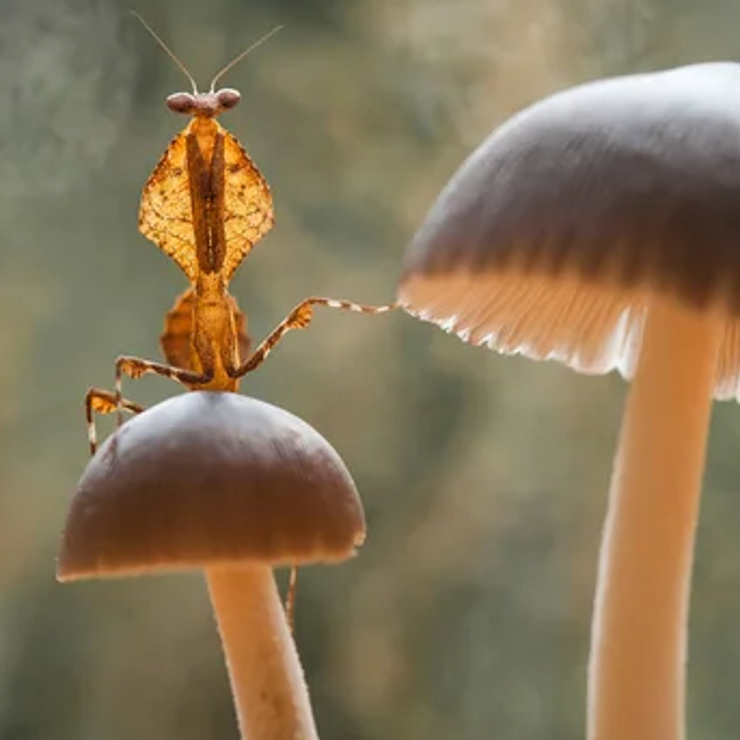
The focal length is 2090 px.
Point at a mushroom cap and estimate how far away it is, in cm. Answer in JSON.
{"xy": [693, 240], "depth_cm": 13.6}
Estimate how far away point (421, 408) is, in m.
0.227
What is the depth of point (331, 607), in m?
0.226
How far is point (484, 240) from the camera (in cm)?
14.0
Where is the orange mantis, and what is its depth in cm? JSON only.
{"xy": [210, 253], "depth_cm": 17.6}
